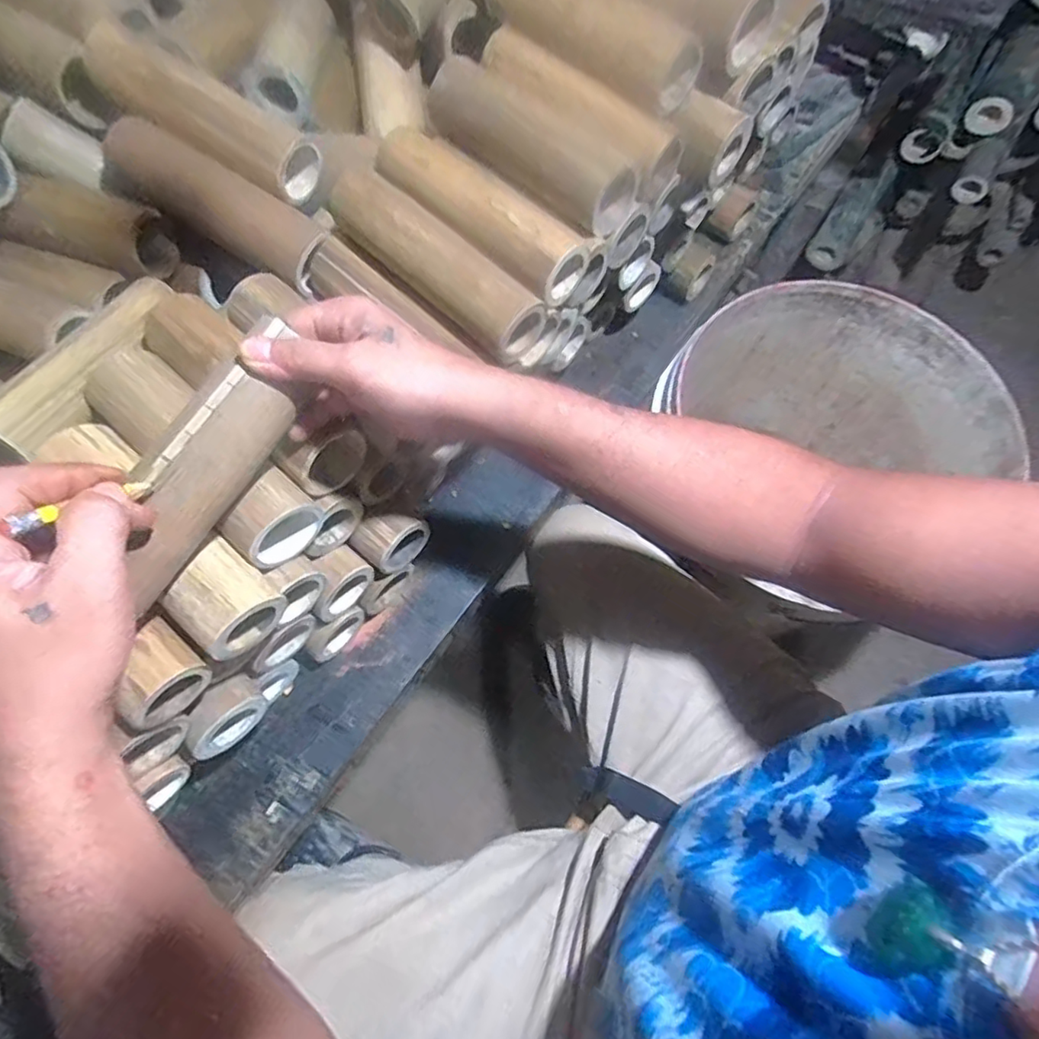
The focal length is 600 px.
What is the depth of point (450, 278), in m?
0.40
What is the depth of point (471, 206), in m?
0.41
